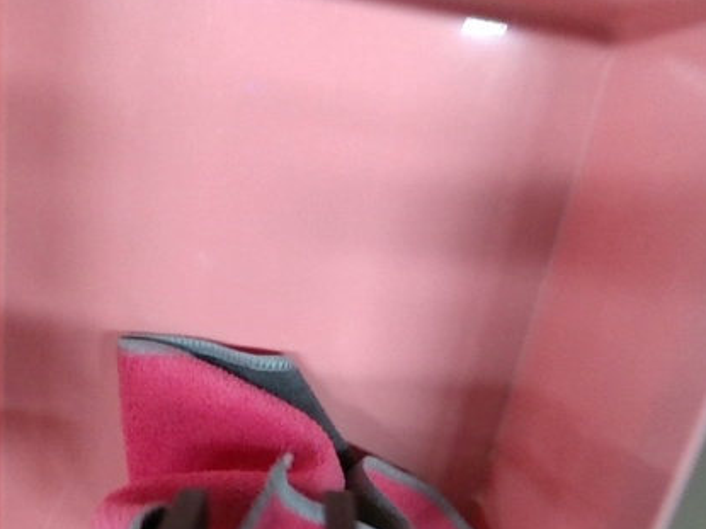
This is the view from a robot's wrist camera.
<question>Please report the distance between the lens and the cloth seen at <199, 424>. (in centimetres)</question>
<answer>24.9 centimetres.</answer>
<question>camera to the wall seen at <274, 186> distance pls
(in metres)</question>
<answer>0.254 metres.</answer>
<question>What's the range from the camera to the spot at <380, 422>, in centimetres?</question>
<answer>29.2 centimetres.</answer>
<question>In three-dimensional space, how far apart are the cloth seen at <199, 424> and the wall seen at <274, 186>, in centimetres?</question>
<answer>9.6 centimetres.</answer>
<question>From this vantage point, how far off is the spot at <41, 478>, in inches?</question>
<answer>11.0 inches.</answer>
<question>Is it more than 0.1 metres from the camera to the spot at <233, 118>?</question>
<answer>Yep.</answer>
